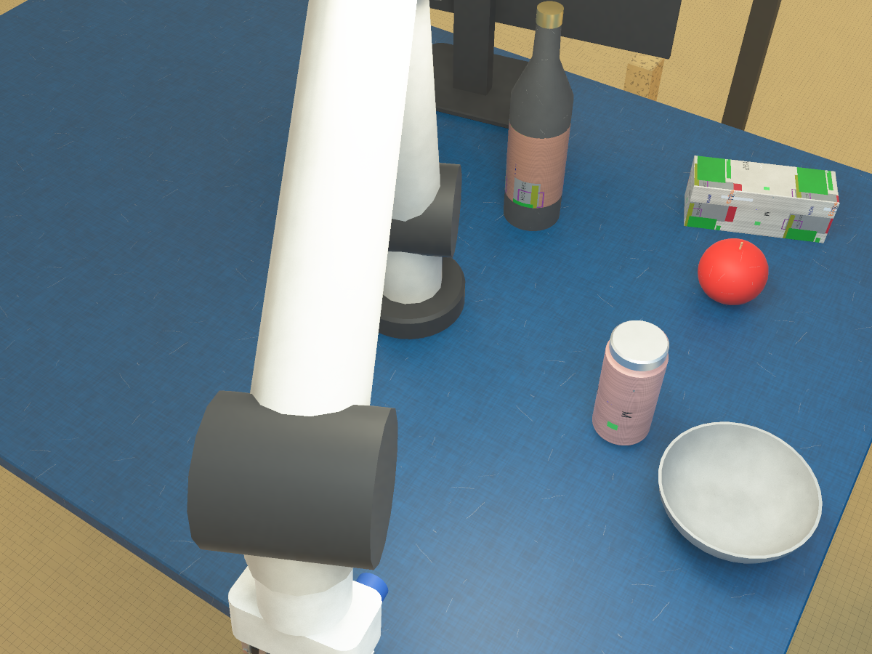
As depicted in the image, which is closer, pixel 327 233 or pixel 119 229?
pixel 327 233

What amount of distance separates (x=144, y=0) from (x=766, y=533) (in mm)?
1351

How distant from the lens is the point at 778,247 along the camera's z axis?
1248 millimetres

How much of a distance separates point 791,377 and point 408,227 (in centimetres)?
47.4

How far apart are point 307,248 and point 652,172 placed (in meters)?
0.847

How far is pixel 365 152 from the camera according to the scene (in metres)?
0.643

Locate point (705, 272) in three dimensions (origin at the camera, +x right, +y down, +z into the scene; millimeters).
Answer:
(323, -65, 1149)

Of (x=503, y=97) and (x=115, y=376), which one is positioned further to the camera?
(x=503, y=97)

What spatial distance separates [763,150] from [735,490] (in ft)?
1.965

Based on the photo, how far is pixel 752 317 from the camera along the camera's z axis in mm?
1166

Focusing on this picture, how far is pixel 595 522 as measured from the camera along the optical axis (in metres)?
0.975

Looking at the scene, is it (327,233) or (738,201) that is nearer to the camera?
(327,233)

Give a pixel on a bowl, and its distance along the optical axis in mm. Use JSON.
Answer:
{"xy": [739, 492], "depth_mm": 994}

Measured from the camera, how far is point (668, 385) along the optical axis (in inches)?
43.10

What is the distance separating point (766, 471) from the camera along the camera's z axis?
99.4 cm

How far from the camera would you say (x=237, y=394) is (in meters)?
0.613

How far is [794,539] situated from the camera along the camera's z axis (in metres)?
0.930

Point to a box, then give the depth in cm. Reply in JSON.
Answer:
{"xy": [761, 199], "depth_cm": 122.1}

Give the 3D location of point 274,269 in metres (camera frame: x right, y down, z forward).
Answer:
(-0.107, -0.038, 0.632)
